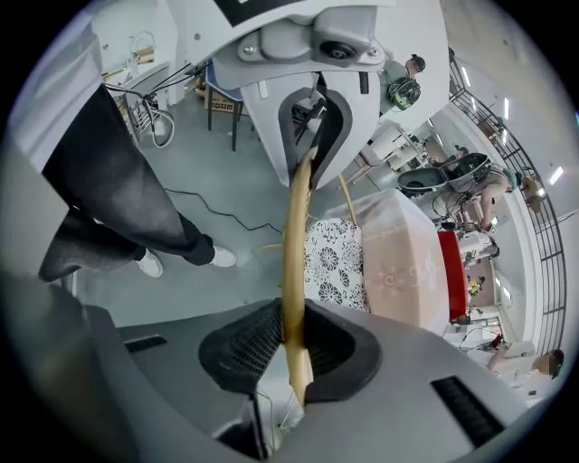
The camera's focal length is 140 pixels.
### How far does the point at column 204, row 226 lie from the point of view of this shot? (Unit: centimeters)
71.1

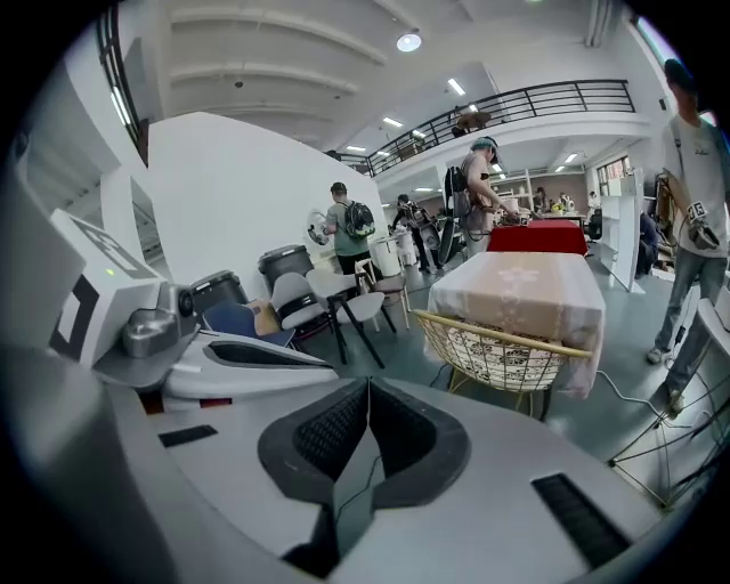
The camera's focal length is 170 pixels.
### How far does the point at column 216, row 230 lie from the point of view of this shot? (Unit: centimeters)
161.4

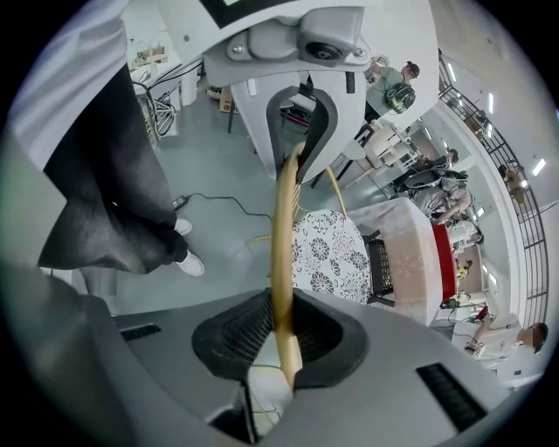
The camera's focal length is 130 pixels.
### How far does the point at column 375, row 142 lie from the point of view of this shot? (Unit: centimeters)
221.0

